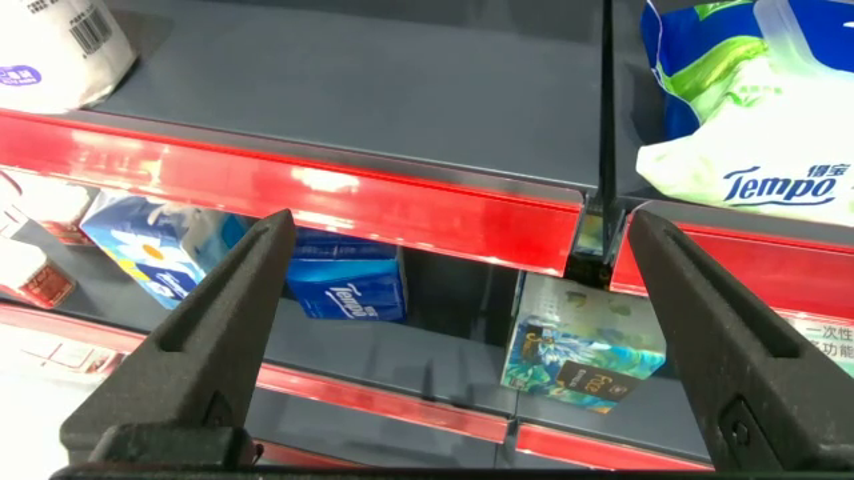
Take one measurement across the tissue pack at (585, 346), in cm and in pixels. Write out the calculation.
True size: about 13.9 cm
Edge pixels: (513, 330), (660, 364)
Size in the image = sqrt((660 - 513)^2 + (364 - 330)^2) = 151 px
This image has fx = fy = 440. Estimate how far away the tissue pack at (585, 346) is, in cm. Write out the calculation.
Depth = focal length * true size / size in the image = 440 * 13.9 / 151 = 40.5 cm
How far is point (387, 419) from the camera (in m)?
0.614
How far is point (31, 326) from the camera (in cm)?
67.0
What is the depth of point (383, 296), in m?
0.577
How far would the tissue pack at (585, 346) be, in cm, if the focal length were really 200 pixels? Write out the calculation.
Depth = focal length * true size / size in the image = 200 * 13.9 / 151 = 18.4 cm
